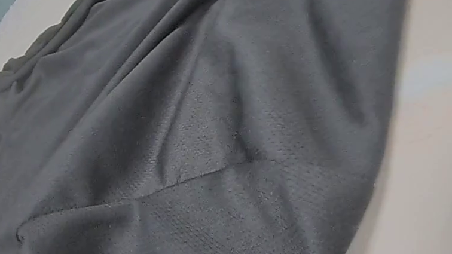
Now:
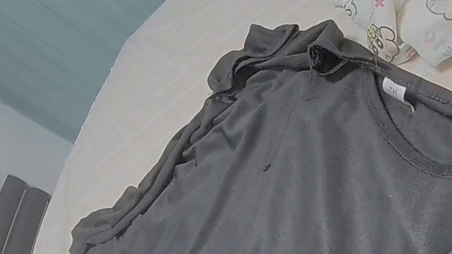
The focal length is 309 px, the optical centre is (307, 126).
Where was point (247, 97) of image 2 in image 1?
out of view
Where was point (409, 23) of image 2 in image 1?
out of view
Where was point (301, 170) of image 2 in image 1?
out of view
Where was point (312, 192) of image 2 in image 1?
out of view
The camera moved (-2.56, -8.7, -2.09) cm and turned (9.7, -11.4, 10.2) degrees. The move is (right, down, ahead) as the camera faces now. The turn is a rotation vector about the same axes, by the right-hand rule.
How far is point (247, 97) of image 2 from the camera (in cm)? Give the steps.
Same point in image 1: out of view, so can't triangulate
Depth by eye: about 33.4 cm
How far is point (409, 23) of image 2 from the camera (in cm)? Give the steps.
Same point in image 1: out of view, so can't triangulate
Depth by eye: about 21.1 cm
